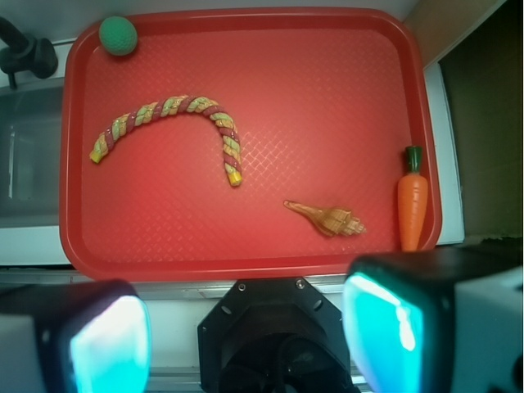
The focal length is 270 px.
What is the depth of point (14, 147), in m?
0.298
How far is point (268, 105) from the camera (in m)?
0.303
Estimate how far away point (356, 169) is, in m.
0.298
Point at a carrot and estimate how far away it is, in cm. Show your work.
Pixel: (412, 184)
Edge pixels: (398, 198), (426, 198)
Span in pixels = 426 - 398 = 28 px
Physical span ≈ 2.9 cm
Depth = focal length * physical span / span in pixels = 270 * 2.9 / 28 = 28.0 cm
